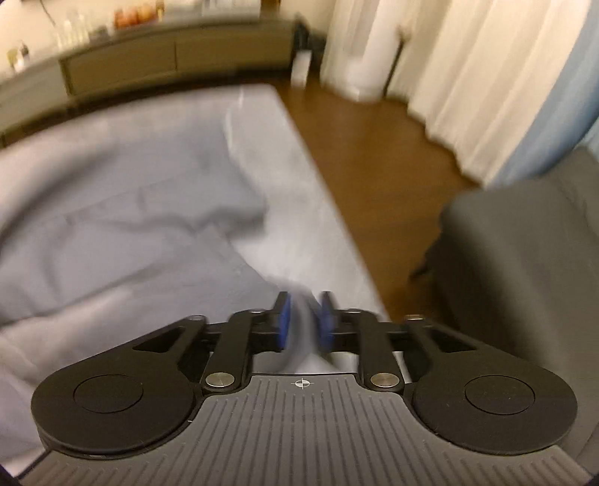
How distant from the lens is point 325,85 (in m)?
1.585

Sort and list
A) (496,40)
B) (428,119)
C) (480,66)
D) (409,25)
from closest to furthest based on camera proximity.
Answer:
(496,40), (480,66), (409,25), (428,119)

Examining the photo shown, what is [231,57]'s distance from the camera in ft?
3.975

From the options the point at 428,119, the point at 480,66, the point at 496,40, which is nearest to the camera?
the point at 496,40

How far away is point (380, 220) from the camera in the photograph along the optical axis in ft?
3.459

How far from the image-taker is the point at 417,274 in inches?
34.74

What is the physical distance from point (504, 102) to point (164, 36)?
162.4 cm

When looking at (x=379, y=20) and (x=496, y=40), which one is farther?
(x=379, y=20)

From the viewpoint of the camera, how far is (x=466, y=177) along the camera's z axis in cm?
129.2

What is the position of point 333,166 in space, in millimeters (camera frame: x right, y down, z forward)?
(145, -300, 1223)

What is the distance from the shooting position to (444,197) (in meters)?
1.166

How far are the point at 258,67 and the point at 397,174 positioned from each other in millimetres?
914

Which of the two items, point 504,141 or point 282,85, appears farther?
point 282,85

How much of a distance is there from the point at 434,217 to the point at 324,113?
0.888 metres

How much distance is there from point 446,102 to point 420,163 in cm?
39.3

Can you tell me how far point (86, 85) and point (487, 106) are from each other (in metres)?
1.999

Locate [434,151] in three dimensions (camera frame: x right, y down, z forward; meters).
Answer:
(0.760, -0.471, 1.413)

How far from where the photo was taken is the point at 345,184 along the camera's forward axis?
116.1 cm

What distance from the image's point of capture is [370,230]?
101.9cm

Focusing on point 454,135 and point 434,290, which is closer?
point 434,290

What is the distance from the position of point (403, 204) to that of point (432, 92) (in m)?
0.750

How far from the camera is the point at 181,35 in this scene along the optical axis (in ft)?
3.383

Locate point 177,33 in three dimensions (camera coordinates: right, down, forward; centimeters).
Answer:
(-61.7, -99.6, 101.4)
